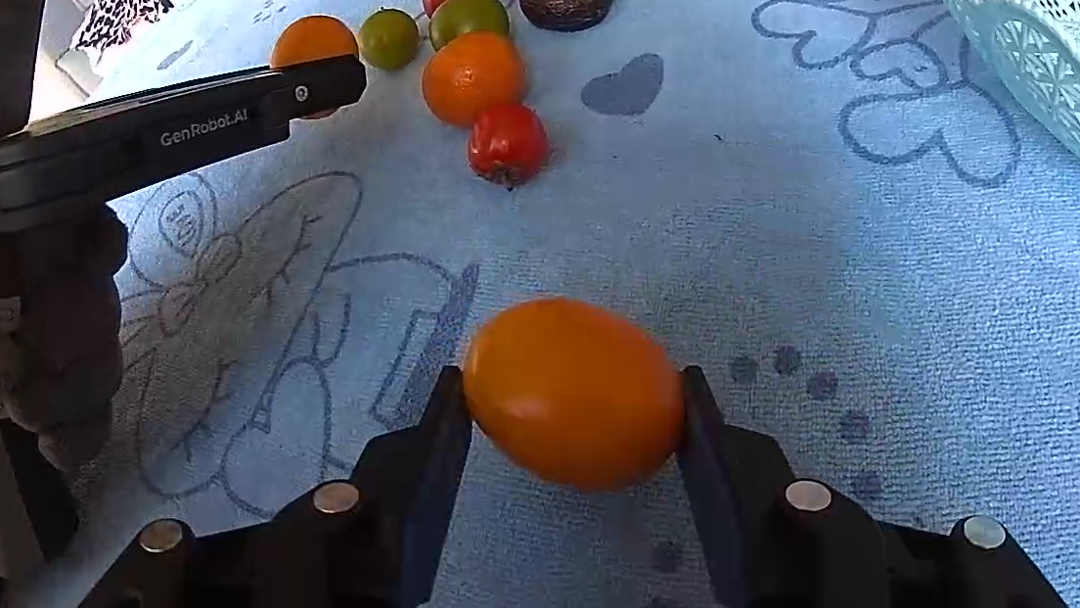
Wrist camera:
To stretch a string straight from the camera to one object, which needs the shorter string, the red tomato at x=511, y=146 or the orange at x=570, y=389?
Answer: The orange.
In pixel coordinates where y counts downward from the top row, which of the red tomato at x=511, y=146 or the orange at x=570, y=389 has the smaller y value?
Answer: The red tomato.
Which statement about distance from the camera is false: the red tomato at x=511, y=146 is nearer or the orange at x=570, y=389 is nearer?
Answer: The red tomato is nearer.
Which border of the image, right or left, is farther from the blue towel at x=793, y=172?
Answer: Left.
